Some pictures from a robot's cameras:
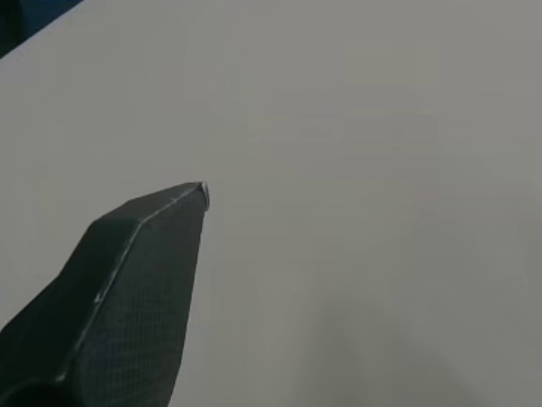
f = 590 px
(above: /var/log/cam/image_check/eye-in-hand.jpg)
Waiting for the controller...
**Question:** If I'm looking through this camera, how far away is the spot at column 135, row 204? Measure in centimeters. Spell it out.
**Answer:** nine centimetres

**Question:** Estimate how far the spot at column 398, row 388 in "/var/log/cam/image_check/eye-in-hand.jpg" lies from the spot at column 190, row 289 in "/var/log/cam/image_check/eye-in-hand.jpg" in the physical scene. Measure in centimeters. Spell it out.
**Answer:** five centimetres

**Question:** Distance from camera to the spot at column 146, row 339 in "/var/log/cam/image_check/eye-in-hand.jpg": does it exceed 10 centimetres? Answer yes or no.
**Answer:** no

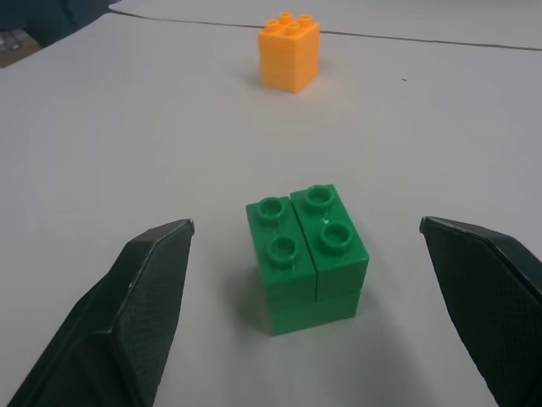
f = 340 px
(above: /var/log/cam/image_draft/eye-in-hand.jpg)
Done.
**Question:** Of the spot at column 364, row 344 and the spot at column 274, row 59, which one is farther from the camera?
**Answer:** the spot at column 274, row 59

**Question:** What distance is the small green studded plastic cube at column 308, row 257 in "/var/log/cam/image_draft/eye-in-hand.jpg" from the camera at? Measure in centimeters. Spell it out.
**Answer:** ten centimetres

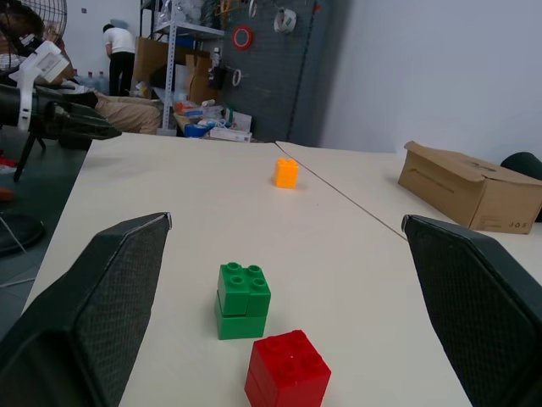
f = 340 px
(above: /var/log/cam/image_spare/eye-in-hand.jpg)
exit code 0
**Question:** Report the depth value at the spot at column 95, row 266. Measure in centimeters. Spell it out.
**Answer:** six centimetres

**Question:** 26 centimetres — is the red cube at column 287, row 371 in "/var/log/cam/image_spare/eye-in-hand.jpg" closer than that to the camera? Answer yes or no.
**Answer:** yes

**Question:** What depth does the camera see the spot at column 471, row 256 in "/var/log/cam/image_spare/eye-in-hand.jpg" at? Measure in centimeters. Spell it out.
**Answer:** seven centimetres

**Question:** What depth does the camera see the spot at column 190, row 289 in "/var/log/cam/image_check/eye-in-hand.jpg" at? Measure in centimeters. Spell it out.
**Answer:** nine centimetres

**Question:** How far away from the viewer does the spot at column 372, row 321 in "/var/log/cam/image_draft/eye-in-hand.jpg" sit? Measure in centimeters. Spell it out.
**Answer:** eleven centimetres

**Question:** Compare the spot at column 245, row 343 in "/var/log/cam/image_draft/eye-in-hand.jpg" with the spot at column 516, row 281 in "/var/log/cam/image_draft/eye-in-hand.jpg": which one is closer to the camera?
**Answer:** the spot at column 516, row 281 in "/var/log/cam/image_draft/eye-in-hand.jpg"

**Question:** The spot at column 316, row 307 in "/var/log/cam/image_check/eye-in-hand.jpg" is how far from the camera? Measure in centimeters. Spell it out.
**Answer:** thirteen centimetres

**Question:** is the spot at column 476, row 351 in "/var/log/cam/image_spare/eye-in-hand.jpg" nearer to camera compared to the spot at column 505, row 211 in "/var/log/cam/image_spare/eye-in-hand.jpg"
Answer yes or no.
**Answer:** yes

